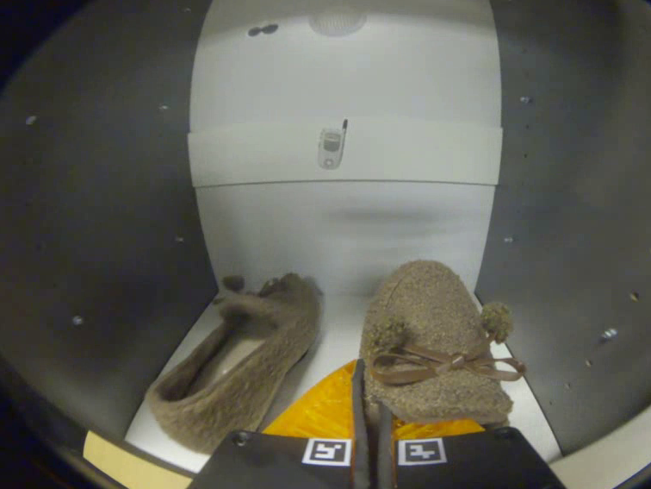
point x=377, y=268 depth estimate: 33 centimetres
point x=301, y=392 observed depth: 21 centimetres
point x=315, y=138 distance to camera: 27 centimetres
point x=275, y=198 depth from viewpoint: 30 centimetres
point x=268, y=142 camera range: 28 centimetres
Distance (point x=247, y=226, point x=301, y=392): 21 centimetres
